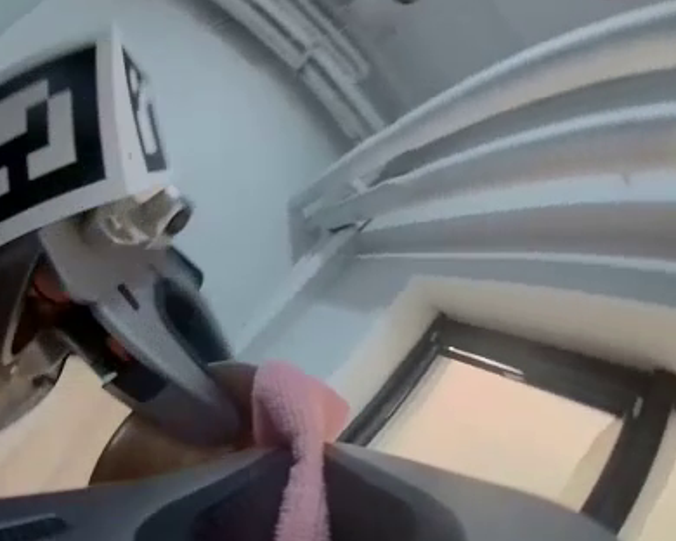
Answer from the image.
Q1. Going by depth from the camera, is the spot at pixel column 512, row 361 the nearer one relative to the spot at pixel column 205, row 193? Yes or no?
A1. yes

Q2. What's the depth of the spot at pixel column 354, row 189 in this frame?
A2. roughly 70.8 in

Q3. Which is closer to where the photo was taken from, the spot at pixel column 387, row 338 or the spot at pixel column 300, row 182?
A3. the spot at pixel column 387, row 338

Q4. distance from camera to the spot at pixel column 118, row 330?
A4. roughly 2.8 in

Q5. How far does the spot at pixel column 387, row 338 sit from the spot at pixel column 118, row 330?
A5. roughly 42.6 in

